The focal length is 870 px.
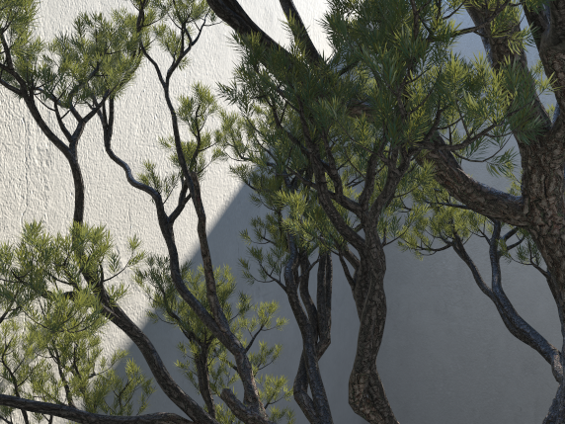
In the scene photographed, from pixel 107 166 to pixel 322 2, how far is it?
6.79ft

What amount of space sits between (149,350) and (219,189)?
1.93m

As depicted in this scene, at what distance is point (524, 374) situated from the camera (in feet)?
15.6

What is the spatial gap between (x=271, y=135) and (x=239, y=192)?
2382mm

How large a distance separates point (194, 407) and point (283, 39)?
9.06ft

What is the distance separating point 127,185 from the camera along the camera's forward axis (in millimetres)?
3267

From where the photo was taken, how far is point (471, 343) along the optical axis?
492 cm

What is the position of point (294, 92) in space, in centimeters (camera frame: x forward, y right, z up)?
(151, 2, 20)

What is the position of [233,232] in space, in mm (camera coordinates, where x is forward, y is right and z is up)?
(3915, -214, -93)

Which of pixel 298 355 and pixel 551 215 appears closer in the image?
pixel 551 215

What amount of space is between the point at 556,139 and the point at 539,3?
23.9 inches

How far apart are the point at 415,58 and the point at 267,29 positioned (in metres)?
3.02

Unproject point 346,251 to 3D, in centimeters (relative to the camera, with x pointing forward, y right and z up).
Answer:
(179, 13, -8)

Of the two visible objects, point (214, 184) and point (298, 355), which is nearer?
point (214, 184)

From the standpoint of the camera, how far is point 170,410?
3460mm

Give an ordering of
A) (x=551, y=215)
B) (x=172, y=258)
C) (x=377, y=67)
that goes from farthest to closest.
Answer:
(x=172, y=258) > (x=551, y=215) > (x=377, y=67)

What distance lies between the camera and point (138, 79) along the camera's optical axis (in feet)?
11.0

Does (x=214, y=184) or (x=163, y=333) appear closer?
(x=163, y=333)

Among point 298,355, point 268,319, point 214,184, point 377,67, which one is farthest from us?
point 298,355

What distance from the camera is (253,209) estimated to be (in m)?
4.08

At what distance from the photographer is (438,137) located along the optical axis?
2006mm

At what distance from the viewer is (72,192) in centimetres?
301

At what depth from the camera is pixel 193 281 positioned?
2742 mm
